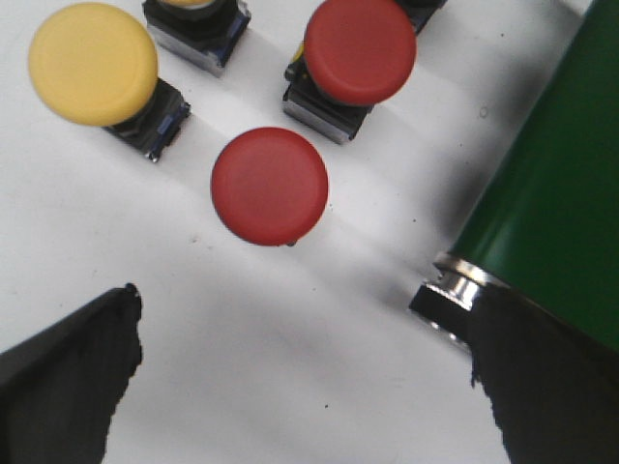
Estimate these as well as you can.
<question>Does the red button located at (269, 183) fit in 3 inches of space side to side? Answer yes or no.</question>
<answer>yes</answer>
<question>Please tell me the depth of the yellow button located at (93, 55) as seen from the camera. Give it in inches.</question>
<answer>5.7</answer>
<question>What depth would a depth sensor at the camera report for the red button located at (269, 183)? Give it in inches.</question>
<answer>5.9</answer>
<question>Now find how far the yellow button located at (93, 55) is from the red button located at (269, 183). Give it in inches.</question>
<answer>2.6</answer>
